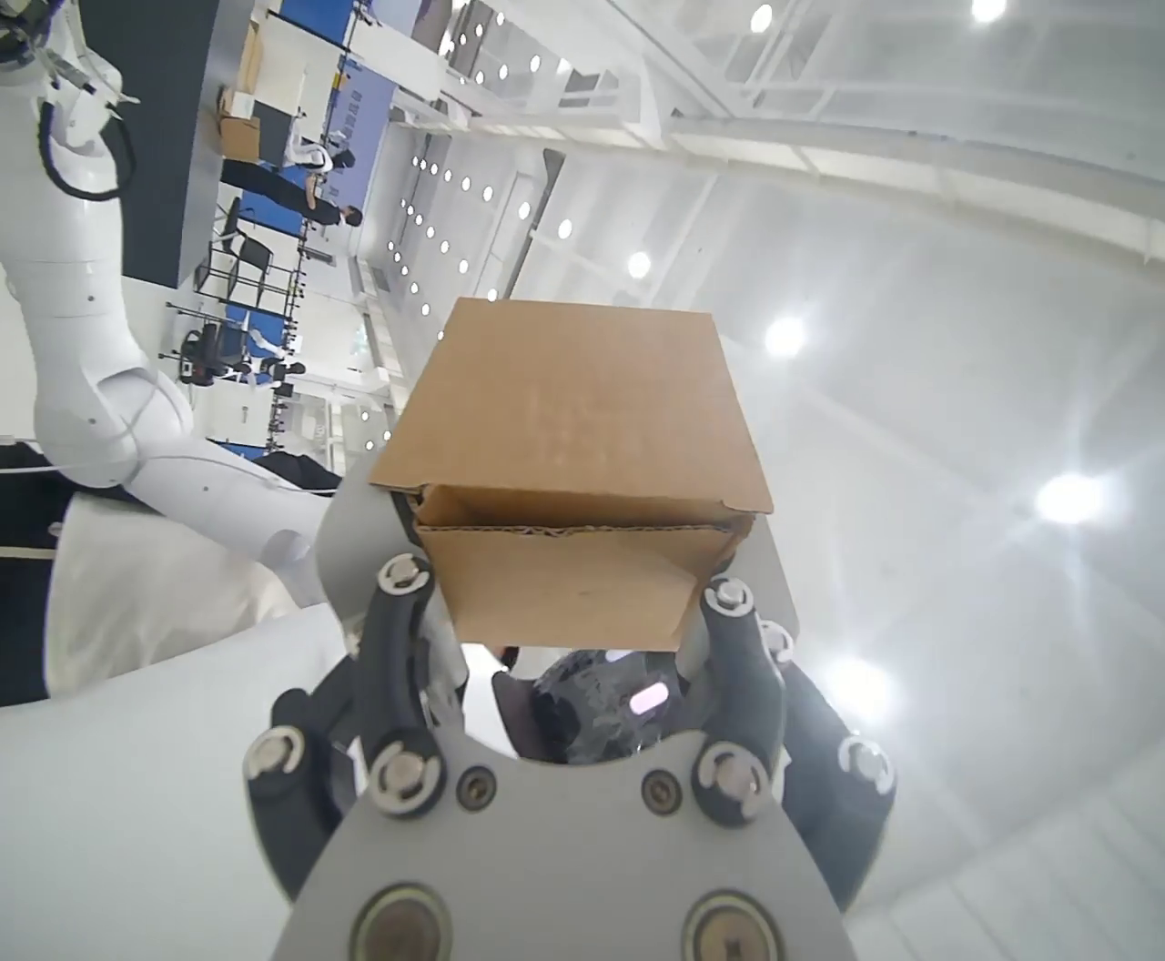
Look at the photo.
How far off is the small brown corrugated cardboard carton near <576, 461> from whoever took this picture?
around 93 millimeters

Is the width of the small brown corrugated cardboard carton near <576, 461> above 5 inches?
no

